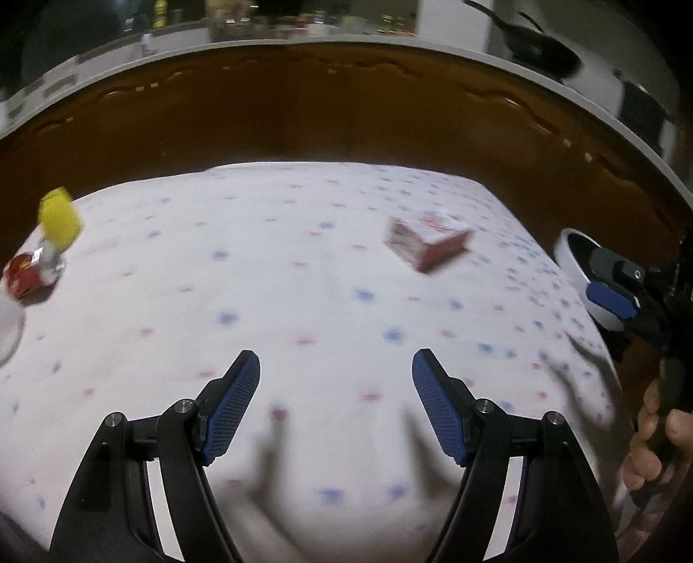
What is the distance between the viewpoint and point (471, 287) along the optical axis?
0.779 ft

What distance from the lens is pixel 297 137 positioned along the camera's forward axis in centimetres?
125.5

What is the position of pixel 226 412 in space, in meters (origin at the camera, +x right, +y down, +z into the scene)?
(-0.036, 0.043, 0.075)

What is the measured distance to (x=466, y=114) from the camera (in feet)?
2.061

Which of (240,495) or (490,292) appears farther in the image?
(490,292)

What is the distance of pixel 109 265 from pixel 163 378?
0.160m

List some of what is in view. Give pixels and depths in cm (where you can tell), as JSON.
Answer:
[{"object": "small red wrapper", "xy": [26, 275]}, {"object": "white bin", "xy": [576, 269]}, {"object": "white tablecloth", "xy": [302, 303], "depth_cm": 20.6}]

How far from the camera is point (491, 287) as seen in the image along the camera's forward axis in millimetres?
241

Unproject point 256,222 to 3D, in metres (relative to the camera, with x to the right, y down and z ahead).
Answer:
(-0.084, -0.064, 0.270)

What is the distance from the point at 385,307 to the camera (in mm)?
211

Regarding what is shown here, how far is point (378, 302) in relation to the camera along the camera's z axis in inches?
8.43

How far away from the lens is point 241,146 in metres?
1.183

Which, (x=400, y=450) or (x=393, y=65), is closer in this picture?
(x=400, y=450)

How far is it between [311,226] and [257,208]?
0.234 ft

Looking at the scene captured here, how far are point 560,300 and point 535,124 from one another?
0.587m

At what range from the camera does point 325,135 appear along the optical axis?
1.119 meters

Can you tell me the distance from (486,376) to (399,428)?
0.083 meters

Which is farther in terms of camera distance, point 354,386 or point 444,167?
point 444,167
